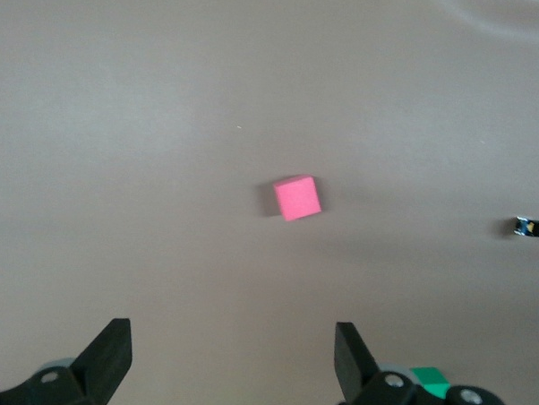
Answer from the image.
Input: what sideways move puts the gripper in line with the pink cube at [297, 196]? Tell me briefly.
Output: About 8cm to the right.
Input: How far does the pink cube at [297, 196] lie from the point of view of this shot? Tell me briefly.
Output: 56cm, roughly.
